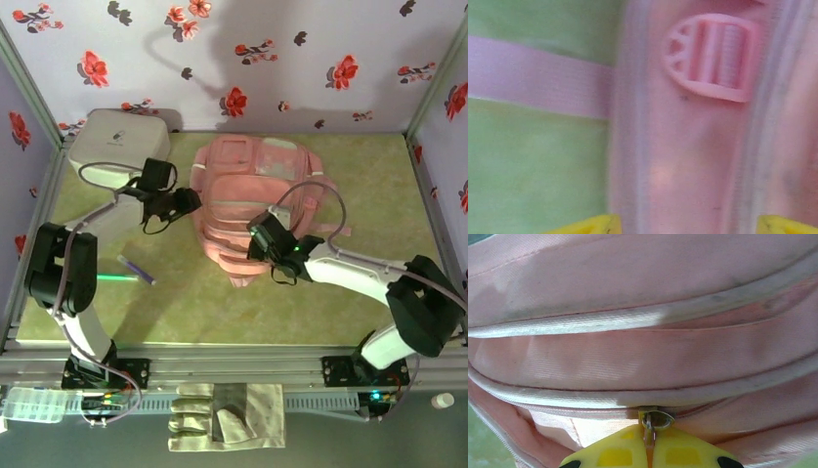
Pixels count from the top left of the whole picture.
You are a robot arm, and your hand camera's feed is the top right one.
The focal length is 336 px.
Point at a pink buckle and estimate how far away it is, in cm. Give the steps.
Location: (710, 58)
Opposite edges: (703, 95), (717, 14)
Apparent size = √((717 − 703)² + (95 − 14)²) = 82 px
Physical size ≈ 3.5 cm
Depth = focal length × physical size ÷ apparent size = 336 × 3.5 ÷ 82 = 14.3 cm
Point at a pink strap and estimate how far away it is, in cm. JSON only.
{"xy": [506, 72], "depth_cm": 13.7}
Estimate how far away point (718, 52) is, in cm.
14.3
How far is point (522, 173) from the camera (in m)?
0.145
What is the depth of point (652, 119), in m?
0.138
